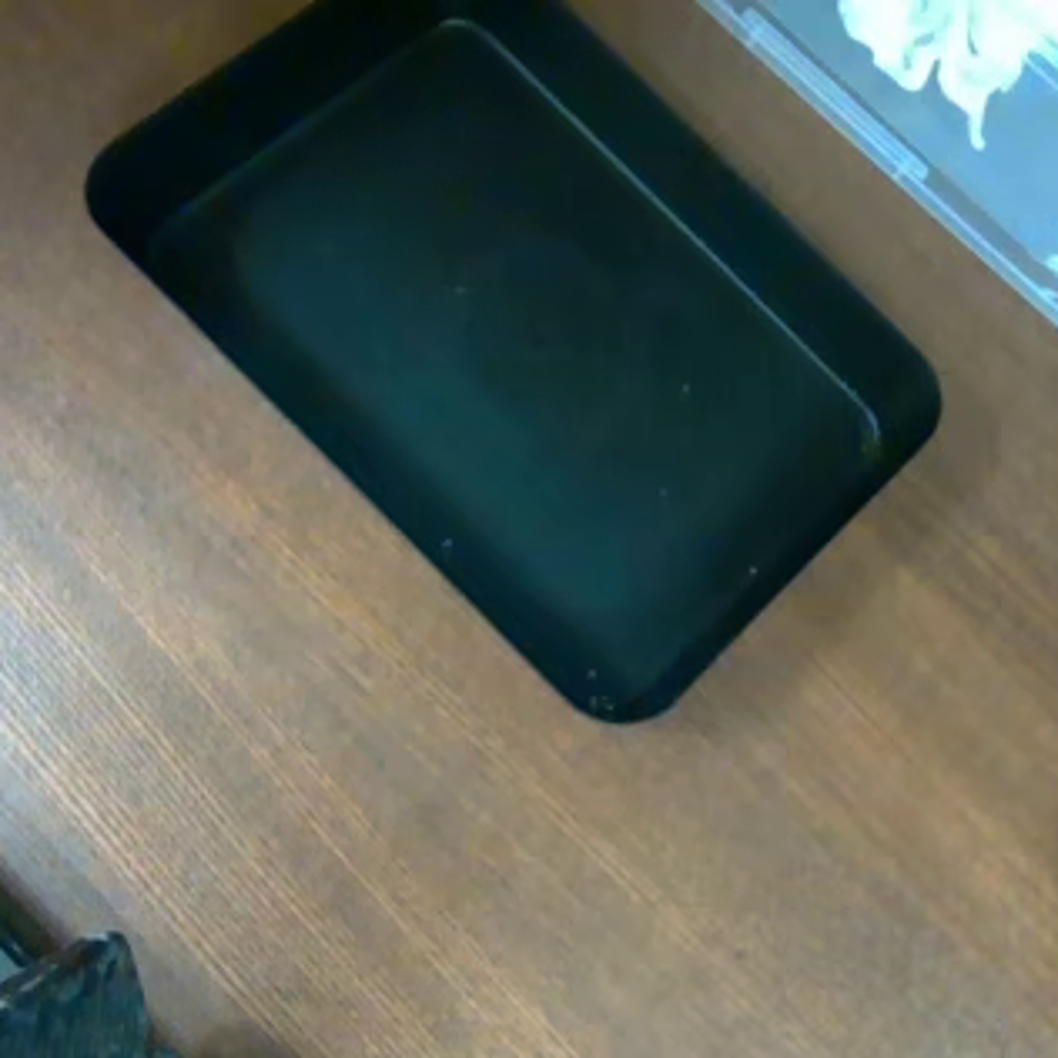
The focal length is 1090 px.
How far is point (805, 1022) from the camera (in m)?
0.389
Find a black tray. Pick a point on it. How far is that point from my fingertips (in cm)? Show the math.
Where the fingertips would meet: at (671, 989), depth ≈ 9.5 cm
Black tray: at (540, 323), depth ≈ 42.1 cm
Ahead = object depth - fingertip depth = 42.1 - 9.5 = 32.6 cm
Right of the fingertips ≈ -5.4 cm
Down from the fingertips ≈ -14.3 cm
Distance = √(ahead² + right² + down²) = √(32.6² + (-5.4)² + (-14.3)²) = 36.0 cm
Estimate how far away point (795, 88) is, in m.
0.464
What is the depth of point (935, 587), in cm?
43.2
